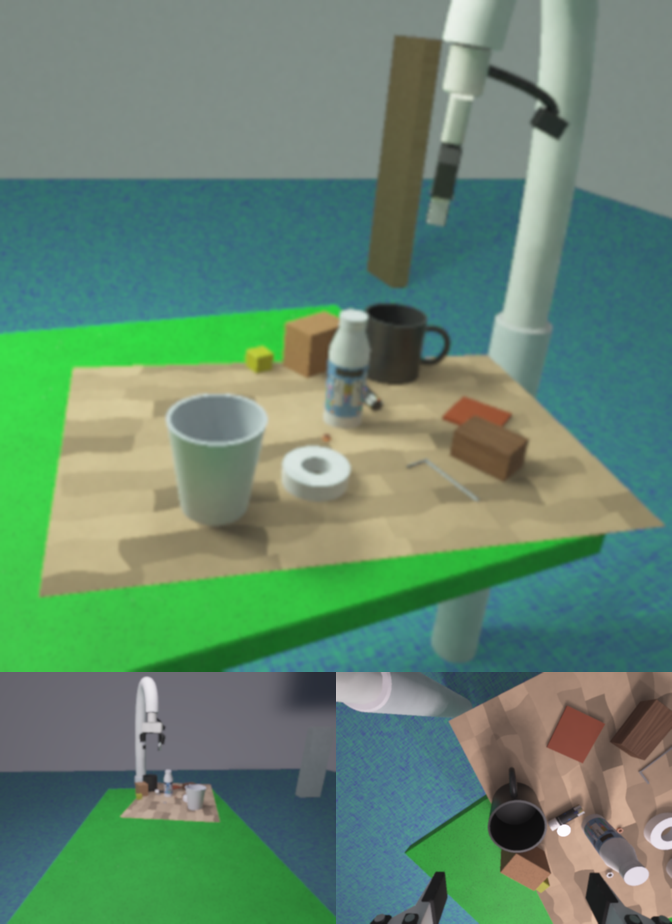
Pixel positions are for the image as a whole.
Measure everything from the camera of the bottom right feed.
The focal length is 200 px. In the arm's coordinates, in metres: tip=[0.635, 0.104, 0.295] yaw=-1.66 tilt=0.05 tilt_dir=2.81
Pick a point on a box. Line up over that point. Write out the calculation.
Box: at (526, 867)
Going straight down, the gripper lands at: (510, 787)
Gap right in the picture ~ 0.028 m
Gap up in the picture ~ -0.121 m
Picture right, in the arm's axes = (cos(yaw), sin(yaw)) = (cos(-1.66), sin(-1.66)) = (-0.089, -0.996)
Picture up, in the arm's axes = (-sin(yaw), cos(yaw)) = (0.996, -0.089)
Move = gap right * picture right + gap up * picture up = 0.028 * (-0.089, -0.996) + (-0.121) * (0.996, -0.089) = (-0.123, -0.017) m
New position = tip + move = (0.635, 0.104) + (-0.123, -0.017) = (0.512, 0.087) m
Distance to move = sqrt((-0.123)**2 + (-0.017)**2) = 0.124 m
Lined up before moving (within 0.02 m)? 0.124 >= 0.02, so no
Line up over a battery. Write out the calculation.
Battery: at (565, 817)
Going straight down, the gripper lands at: (510, 787)
Gap right in the picture ~ 0.099 m
Gap up in the picture ~ -0.049 m
Picture right, in the arm's axes = (cos(yaw), sin(yaw)) = (cos(-1.66), sin(-1.66)) = (-0.089, -0.996)
Picture up, in the arm's axes = (-sin(yaw), cos(yaw)) = (0.996, -0.089)
Move = gap right * picture right + gap up * picture up = 0.099 * (-0.089, -0.996) + (-0.049) * (0.996, -0.089) = (-0.058, -0.094) m
New position = tip + move = (0.635, 0.104) + (-0.058, -0.094) = (0.577, 0.010) m
Distance to move = sqrt((-0.058)**2 + (-0.094)**2) = 0.110 m
Lined up before moving (within 0.02 m)? 0.110 >= 0.02, so no
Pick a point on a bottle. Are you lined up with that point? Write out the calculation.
Bottle: at (614, 849)
Going straight down, the gripper lands at: (510, 787)
Gap right in the picture ~ 0.145 m
Gap up in the picture ~ -0.057 m
Picture right, in the arm's axes = (cos(yaw), sin(yaw)) = (cos(-1.66), sin(-1.66)) = (-0.089, -0.996)
Picture up, in the arm's axes = (-sin(yaw), cos(yaw)) = (0.996, -0.089)
Move = gap right * picture right + gap up * picture up = 0.145 * (-0.089, -0.996) + (-0.057) * (0.996, -0.089) = (-0.070, -0.139) m
New position = tip + move = (0.635, 0.104) + (-0.070, -0.139) = (0.565, -0.035) m
Distance to move = sqrt((-0.070)**2 + (-0.139)**2) = 0.156 m
Lined up (within 0.02 m)? 0.156 >= 0.02, so no
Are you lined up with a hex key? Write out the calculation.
Hex key: at (650, 763)
Going straight down, the gripper lands at: (510, 787)
Gap right in the picture ~ 0.231 m
Gap up in the picture ~ 0.045 m
Picture right, in the arm's axes = (cos(yaw), sin(yaw)) = (cos(-1.66), sin(-1.66)) = (-0.089, -0.996)
Picture up, in the arm's axes = (-sin(yaw), cos(yaw)) = (0.996, -0.089)
Move = gap right * picture right + gap up * picture up = 0.231 * (-0.089, -0.996) + 0.045 * (0.996, -0.089) = (0.024, -0.234) m
New position = tip + move = (0.635, 0.104) + (0.024, -0.234) = (0.659, -0.130) m
Distance to move = sqrt(0.024**2 + (-0.234)**2) = 0.235 m
Lined up (within 0.02 m)? 0.235 >= 0.02, so no
